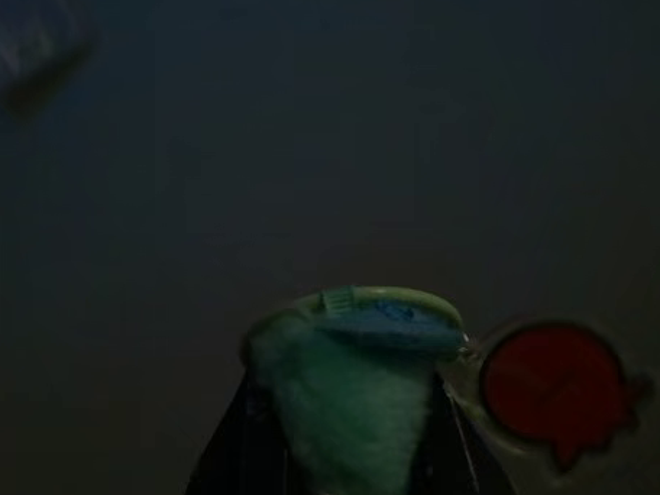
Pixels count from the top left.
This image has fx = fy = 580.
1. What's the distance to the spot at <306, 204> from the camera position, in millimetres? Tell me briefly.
Seen from the camera, the spot at <306, 204> lies at a depth of 315 mm.
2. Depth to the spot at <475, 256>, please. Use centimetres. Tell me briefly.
Looking through the camera, the spot at <475, 256> is about 34.7 cm away.
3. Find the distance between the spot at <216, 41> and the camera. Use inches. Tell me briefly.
Along the camera's viewing axis, the spot at <216, 41> is 10.4 in out.
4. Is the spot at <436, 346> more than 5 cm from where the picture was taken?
Yes.
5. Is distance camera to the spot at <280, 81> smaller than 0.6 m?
Yes.
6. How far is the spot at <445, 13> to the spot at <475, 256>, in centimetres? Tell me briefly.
The distance from the spot at <445, 13> to the spot at <475, 256> is 13.8 cm.
